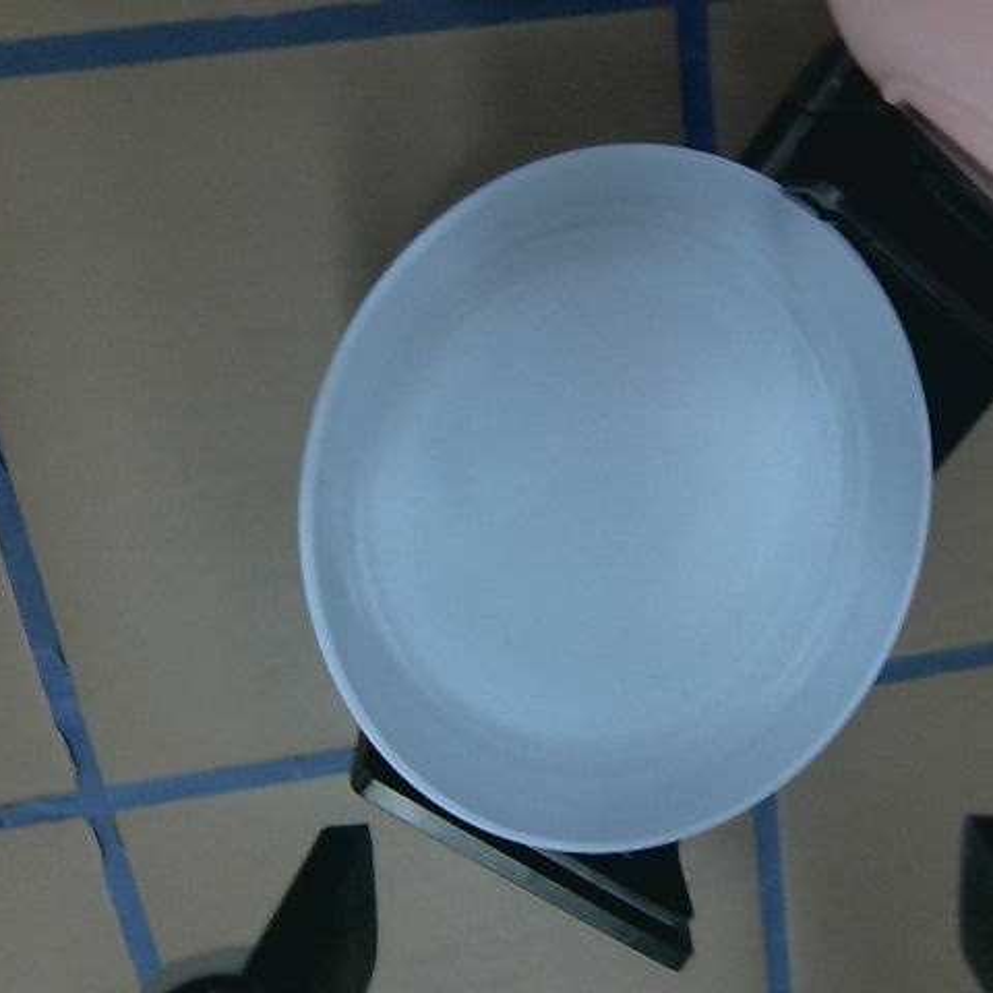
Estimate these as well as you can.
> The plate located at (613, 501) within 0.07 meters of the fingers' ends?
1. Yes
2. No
2. No
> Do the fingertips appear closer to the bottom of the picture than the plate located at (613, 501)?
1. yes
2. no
1. yes
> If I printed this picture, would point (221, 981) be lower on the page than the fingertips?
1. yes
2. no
1. yes
